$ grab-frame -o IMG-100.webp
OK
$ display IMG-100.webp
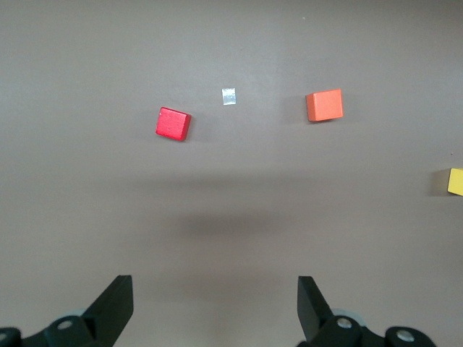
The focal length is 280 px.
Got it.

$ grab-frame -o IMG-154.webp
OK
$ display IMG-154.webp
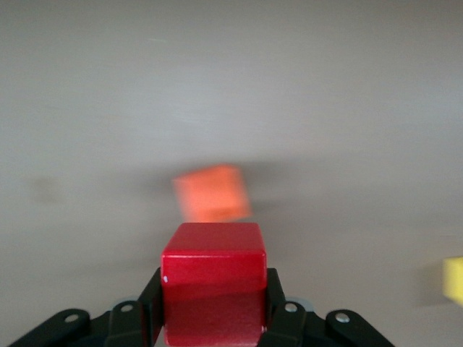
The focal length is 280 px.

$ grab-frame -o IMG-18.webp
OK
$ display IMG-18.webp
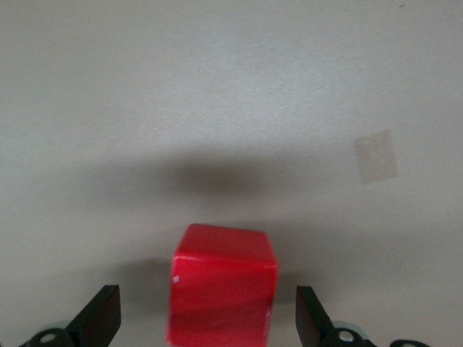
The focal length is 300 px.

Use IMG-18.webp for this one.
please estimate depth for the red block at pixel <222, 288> The depth is 14.1 cm.
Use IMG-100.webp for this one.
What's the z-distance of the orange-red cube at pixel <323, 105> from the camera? Close to 50.0 cm.
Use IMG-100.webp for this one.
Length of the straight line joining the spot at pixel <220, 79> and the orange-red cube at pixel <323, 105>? About 19.8 cm, straight-line.
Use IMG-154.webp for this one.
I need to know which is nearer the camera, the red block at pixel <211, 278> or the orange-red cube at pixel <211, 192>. the red block
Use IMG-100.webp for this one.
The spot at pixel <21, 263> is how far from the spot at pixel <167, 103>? The distance is about 46.2 cm.
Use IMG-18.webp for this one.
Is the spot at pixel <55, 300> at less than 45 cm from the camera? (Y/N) Y
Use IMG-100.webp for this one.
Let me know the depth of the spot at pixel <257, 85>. 53.4 cm or so.
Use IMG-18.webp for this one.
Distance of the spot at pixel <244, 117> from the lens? 17.9 cm.
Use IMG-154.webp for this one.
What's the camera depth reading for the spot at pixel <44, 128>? About 28.6 cm.
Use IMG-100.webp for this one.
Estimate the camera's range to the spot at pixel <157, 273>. 60.0 cm.
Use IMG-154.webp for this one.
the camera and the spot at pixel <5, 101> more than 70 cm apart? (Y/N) N
